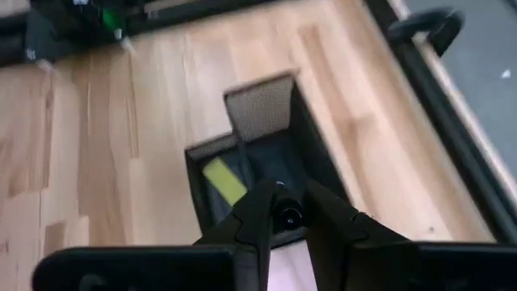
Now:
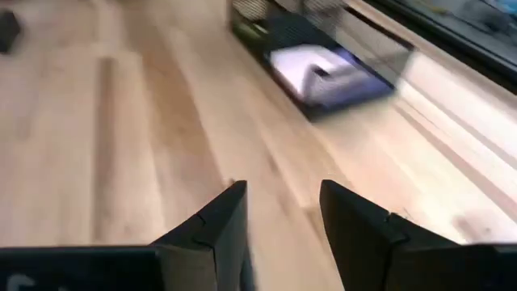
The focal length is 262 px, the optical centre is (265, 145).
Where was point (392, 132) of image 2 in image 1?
out of view
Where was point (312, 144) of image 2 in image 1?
out of view
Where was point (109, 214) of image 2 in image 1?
out of view
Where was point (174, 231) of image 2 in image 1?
on the gripper
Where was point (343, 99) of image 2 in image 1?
out of view
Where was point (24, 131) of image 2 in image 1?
out of view
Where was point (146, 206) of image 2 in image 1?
out of view
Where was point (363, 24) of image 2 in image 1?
hidden
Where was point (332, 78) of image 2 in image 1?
out of view
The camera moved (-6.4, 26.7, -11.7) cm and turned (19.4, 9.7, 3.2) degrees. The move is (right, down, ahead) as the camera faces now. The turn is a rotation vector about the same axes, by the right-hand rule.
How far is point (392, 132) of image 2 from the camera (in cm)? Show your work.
Same point in image 1: out of view, so can't triangulate
Estimated depth ≈ 23.9 cm
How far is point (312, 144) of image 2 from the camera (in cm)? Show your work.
Same point in image 1: out of view, so can't triangulate
Estimated depth ≈ 22.4 cm
